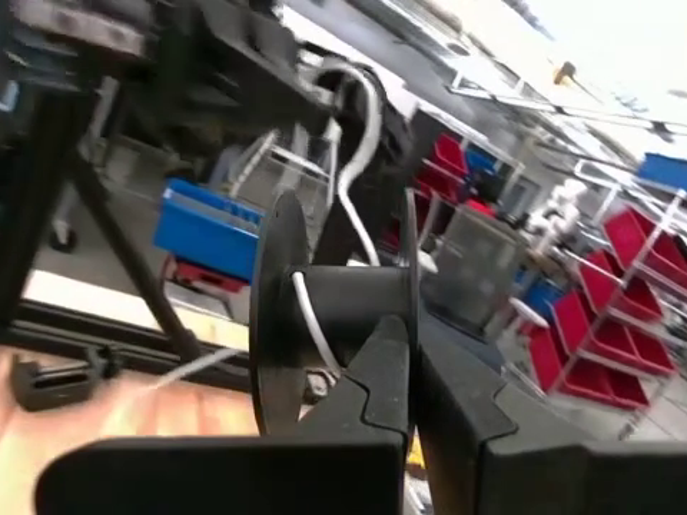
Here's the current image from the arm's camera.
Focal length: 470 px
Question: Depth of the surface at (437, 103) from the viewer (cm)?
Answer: roughly 523.2 cm

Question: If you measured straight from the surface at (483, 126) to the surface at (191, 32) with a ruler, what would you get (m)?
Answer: roughly 5.608 m

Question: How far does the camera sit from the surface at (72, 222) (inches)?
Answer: roughly 97.9 in

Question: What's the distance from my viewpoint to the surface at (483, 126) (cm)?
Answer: roughly 536.1 cm

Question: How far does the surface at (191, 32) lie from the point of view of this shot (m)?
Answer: roughly 0.216 m

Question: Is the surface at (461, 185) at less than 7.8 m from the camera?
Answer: yes

